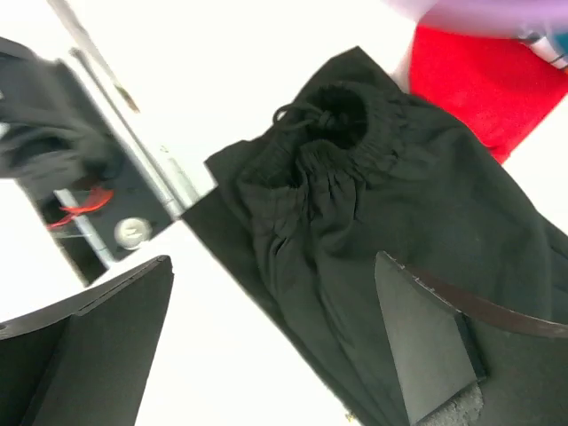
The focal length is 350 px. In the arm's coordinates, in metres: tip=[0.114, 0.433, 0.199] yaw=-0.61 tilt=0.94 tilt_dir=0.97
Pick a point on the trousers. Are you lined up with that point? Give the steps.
Trousers: at (366, 170)
Spot straight below the gripper: (283, 248)
Gap right in the image: about 0.073 m
Gap up in the image: about 0.065 m
Image right, in the arm's axes = (cos(yaw), sin(yaw)) = (cos(-0.61), sin(-0.61)) = (0.820, -0.573)
Image up, in the arm's axes = (-sin(yaw), cos(yaw)) = (0.573, 0.820)
Move = gap right * image right + gap up * image up = 0.073 * (0.820, -0.573) + 0.065 * (0.573, 0.820) = (0.097, 0.011) m
New position = tip + move = (0.114, 0.433) + (0.097, 0.011) = (0.211, 0.444) m
Length of the move = sqrt(0.097^2 + 0.011^2) = 0.098 m
Lined up (within 0.02 m)? 0.098 >= 0.02, so no
